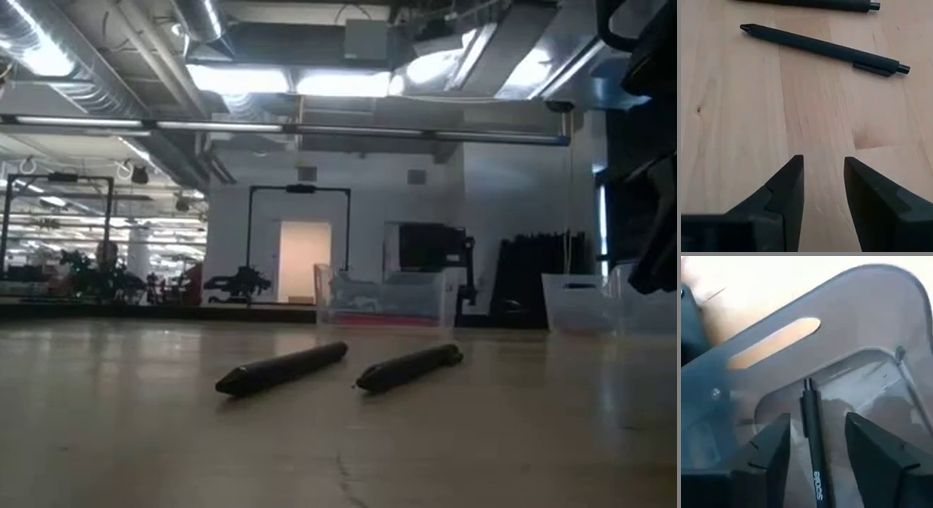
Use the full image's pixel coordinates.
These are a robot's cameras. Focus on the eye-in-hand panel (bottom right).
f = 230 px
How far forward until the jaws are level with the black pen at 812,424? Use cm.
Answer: 4.2 cm
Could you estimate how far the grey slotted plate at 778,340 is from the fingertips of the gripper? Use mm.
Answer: 96 mm
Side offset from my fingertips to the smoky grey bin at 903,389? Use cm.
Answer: 6.3 cm right
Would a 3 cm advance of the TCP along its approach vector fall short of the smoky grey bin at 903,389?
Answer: Yes
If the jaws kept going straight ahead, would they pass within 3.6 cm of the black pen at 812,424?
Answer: Yes
